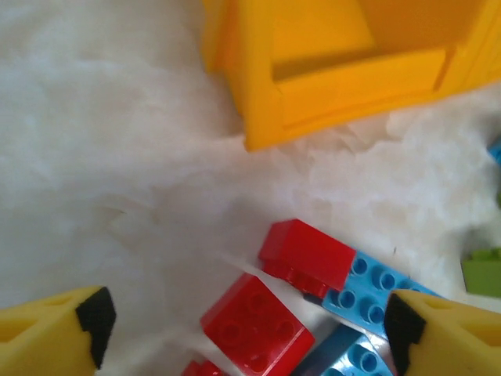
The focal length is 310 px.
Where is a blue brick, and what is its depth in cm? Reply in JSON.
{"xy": [376, 287], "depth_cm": 14.5}
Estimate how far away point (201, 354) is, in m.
0.14
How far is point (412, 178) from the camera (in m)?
0.18
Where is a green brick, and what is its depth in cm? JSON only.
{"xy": [483, 270], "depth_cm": 16.8}
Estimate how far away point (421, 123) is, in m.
0.19
